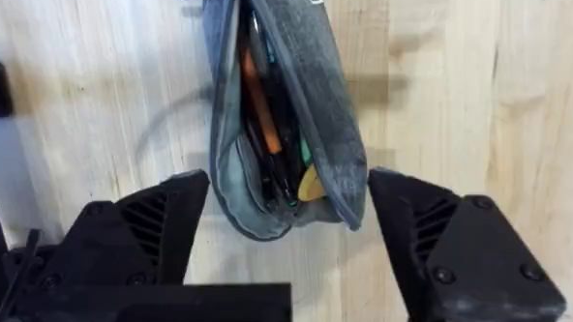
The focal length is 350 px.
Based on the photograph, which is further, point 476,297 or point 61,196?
point 61,196

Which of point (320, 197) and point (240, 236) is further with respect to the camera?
point (240, 236)

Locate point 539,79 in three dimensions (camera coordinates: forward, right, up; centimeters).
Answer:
(30.0, 21.5, 6.9)

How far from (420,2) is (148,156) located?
262 millimetres

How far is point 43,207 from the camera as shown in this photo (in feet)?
1.06

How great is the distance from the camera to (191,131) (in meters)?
0.31

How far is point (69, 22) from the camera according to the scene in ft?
0.92

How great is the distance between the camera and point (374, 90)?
0.984 ft

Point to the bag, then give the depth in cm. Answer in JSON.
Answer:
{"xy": [330, 73], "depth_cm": 22.9}

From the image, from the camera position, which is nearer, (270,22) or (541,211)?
(270,22)

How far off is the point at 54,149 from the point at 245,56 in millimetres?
194

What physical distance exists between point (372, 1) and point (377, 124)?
10.0cm

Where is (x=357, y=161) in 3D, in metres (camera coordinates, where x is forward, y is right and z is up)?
(0.241, 0.048, 0.000)

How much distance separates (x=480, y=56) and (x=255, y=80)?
0.19 m

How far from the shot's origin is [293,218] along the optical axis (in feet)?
0.97

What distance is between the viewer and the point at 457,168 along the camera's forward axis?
32.1 centimetres

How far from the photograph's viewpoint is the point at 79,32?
0.28 m

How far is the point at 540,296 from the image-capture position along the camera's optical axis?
10.1cm
